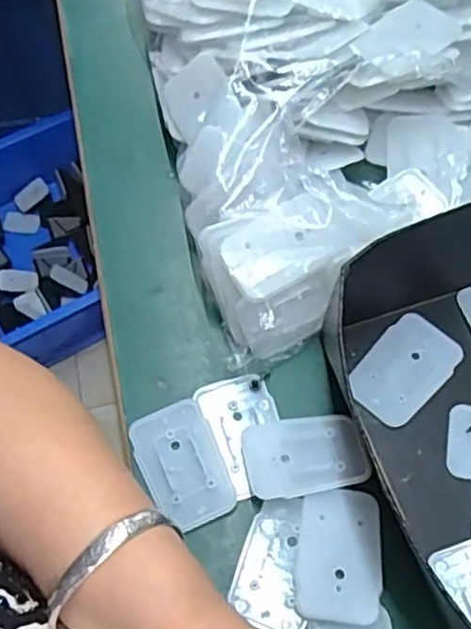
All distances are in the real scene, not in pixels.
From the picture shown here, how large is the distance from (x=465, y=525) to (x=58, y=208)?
108.7cm

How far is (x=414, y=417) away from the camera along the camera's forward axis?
15.12 inches

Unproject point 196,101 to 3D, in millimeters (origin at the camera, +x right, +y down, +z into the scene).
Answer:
(-24, -133, 444)

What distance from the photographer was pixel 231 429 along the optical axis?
1.258 feet

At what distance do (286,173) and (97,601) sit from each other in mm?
252

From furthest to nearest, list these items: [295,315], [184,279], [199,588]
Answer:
1. [184,279]
2. [295,315]
3. [199,588]

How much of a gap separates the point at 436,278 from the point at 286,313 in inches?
3.77

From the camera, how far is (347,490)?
1.182 ft

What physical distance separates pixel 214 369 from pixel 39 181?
1.03 metres

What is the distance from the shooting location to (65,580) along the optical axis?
25.8cm

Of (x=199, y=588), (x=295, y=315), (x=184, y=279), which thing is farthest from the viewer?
(x=184, y=279)

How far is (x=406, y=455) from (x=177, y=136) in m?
0.25

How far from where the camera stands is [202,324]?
1.377ft

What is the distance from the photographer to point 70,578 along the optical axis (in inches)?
10.17

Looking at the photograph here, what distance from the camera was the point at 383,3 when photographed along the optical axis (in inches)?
17.47

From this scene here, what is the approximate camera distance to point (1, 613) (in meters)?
0.25

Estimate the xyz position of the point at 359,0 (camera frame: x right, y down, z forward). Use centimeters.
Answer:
(7.8, -19.3, 43.4)

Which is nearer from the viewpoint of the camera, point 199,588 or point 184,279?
point 199,588

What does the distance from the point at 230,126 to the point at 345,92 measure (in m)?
0.08

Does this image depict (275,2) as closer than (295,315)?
No

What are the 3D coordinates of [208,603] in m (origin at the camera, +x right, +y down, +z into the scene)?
(-0.010, 0.108, 0.243)

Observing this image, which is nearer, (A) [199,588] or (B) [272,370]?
(A) [199,588]

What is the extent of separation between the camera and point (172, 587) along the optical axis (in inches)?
9.68
